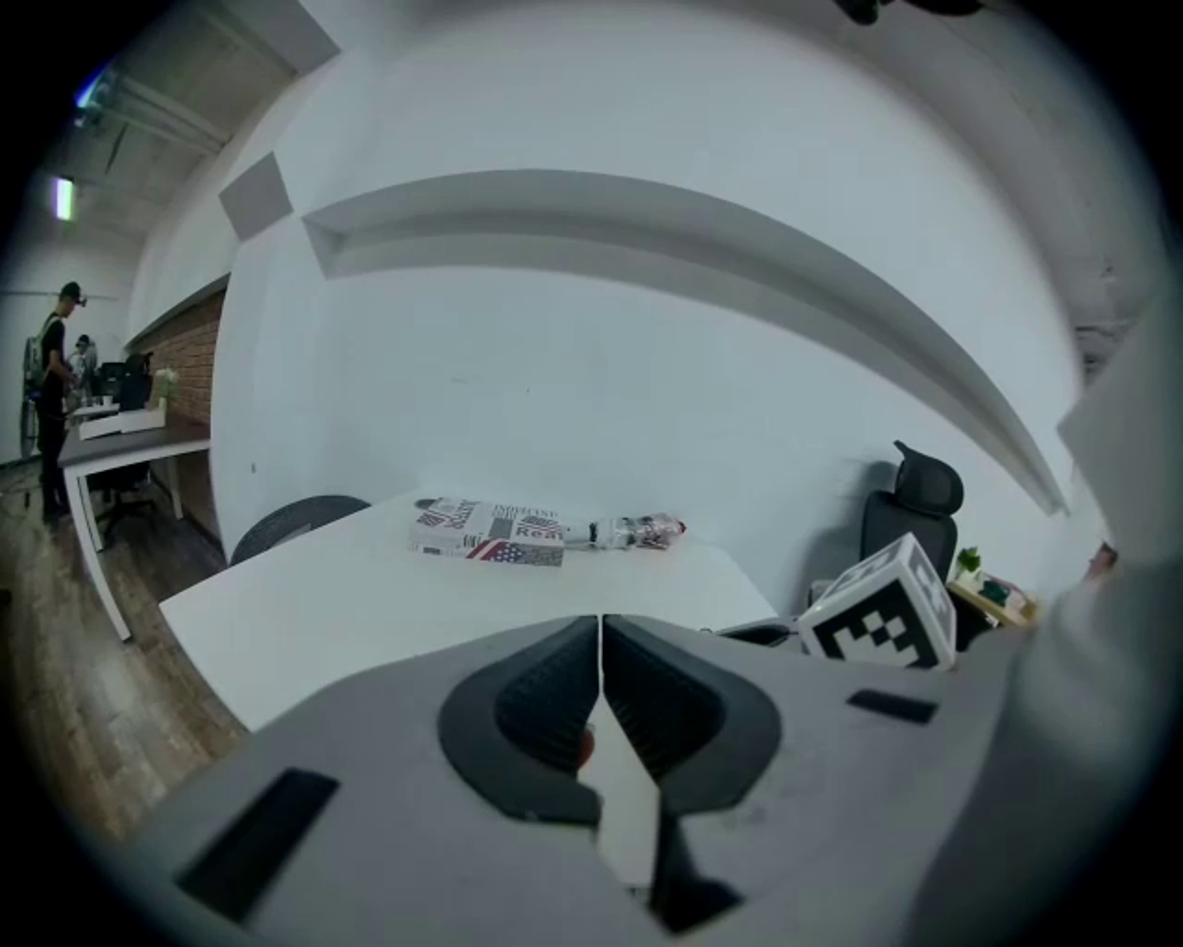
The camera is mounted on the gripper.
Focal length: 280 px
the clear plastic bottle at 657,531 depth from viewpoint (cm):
58.6
